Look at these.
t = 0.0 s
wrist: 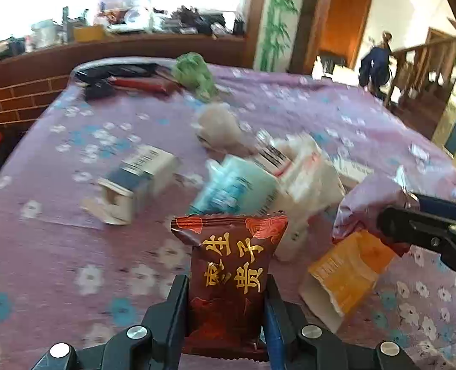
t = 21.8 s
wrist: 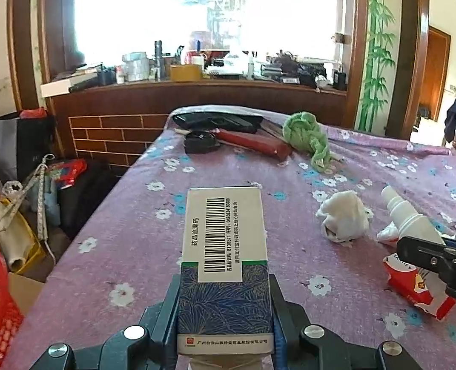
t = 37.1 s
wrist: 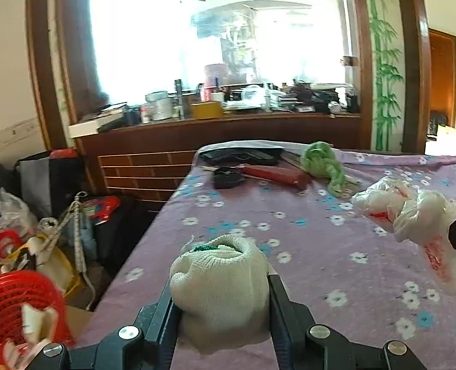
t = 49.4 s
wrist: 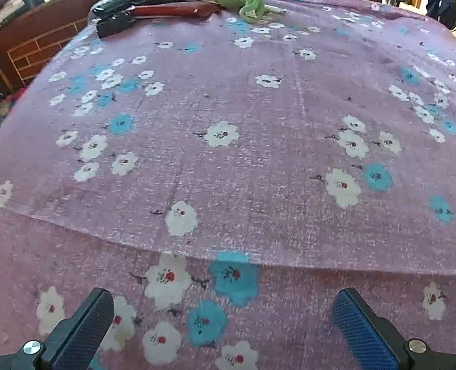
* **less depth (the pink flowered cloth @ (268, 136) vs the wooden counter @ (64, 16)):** the pink flowered cloth
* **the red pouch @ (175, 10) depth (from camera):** 34 cm
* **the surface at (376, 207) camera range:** 14 cm
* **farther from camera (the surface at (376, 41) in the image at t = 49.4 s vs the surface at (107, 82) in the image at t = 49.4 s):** the surface at (376, 41) in the image at t = 49.4 s
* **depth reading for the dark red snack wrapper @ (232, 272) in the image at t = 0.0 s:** 10 cm
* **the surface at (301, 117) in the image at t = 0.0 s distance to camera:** 49 cm
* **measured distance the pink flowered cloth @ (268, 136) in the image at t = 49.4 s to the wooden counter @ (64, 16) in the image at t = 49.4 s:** 88 cm
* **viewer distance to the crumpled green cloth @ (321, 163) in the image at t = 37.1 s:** 52 cm
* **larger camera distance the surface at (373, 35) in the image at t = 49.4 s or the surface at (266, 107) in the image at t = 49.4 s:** the surface at (373, 35) in the image at t = 49.4 s
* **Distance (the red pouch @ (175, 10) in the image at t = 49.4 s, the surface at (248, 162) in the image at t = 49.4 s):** 33 cm
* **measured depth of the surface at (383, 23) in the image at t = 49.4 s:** 39 cm
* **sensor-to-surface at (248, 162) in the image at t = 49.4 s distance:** 16 cm
